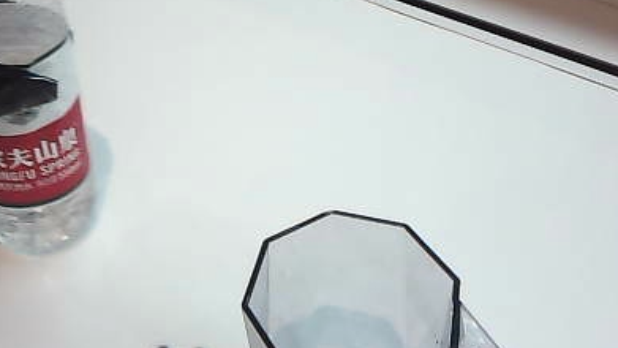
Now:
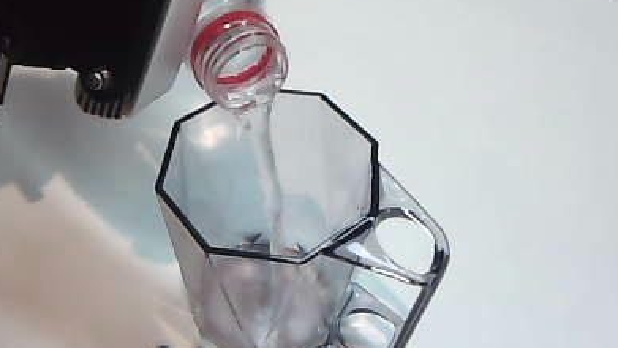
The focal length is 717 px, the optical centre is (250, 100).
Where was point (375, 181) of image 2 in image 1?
[455, 320]
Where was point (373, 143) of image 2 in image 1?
[455, 280]
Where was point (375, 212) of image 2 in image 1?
out of view
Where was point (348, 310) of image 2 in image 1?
out of view
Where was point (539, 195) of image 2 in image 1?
out of view
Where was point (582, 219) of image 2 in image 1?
out of view
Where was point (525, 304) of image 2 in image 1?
out of view
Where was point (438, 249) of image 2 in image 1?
out of view
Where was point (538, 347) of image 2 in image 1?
out of view
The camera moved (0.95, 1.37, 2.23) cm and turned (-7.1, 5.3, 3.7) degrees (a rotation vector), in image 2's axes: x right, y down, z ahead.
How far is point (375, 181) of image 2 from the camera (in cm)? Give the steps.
Match in image 1: (455, 320)
Lens distortion: small
With the camera's turn undone = (455, 320) rotated by (7.1, -5.3, -3.7) degrees = (390, 211)
Parallax in y = 211 - 181 = 30 px
Pixels from centre = 211 - 100 = 111 px
Depth = (focal length * move down - pixels from centre * move ahead) / parallax = (717 * 1.37 - 111 * 2.23) / 30 = (982.29 - 247.53) / 30 = 734.76 / 30 = 24.5 cm
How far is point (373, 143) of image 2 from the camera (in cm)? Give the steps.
Match in image 1: (455, 280)
Lens distortion: small
With the camera's turn undone = (455, 280) rotated by (7.1, -5.3, -3.7) degrees = (389, 174)
Parallax in y = 174 - 143 = 31 px
Pixels from centre = 174 - 100 = 74 px
Depth = (focal length * move down - pixels from centre * move ahead) / parallax = (717 * 1.37 - 74 * 2.23) / 31 = (982.29 - 165.02) / 31 = 817.27 / 31 = 26.4 cm
